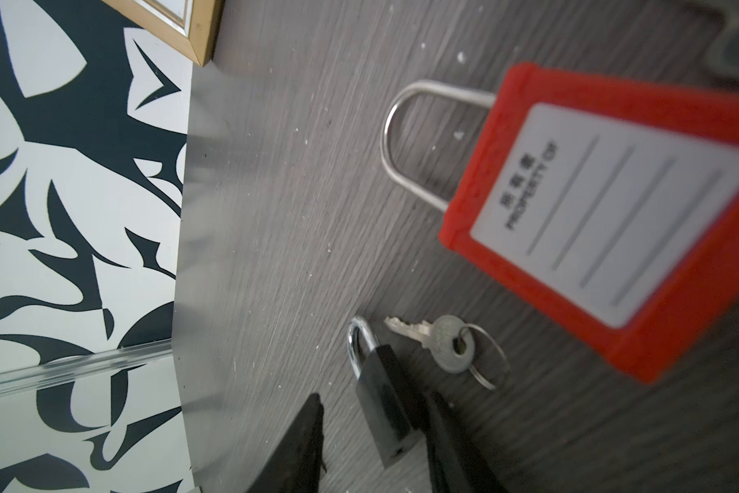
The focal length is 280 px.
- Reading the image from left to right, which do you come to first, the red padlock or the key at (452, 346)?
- The key.
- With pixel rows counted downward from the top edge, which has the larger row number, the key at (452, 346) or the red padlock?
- The key.
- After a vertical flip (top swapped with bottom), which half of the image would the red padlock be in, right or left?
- Right.
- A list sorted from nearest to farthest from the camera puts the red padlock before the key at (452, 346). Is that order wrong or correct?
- Correct.
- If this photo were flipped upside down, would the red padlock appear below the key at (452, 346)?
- Yes.
